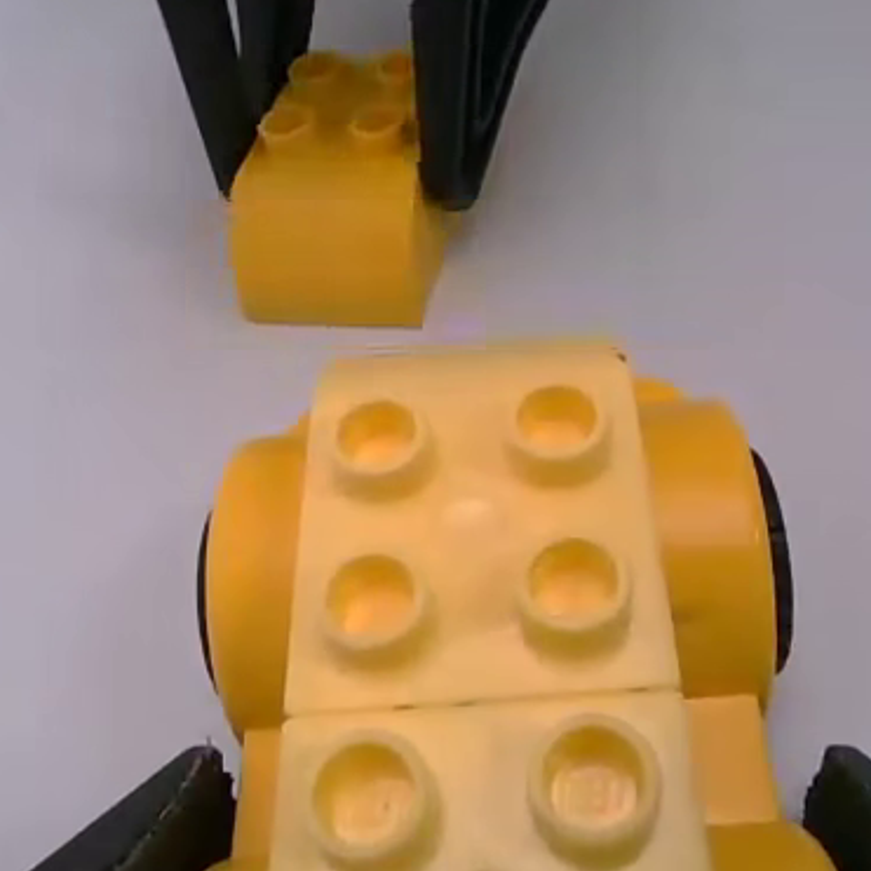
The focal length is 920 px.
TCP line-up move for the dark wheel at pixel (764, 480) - 1.0 inches to the right / 1.2 inches up
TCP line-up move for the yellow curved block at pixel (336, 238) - 1.1 inches to the left / 1.6 inches up
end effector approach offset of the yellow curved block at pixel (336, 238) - 3.2 inches
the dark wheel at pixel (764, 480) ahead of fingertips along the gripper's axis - 0.6 inches
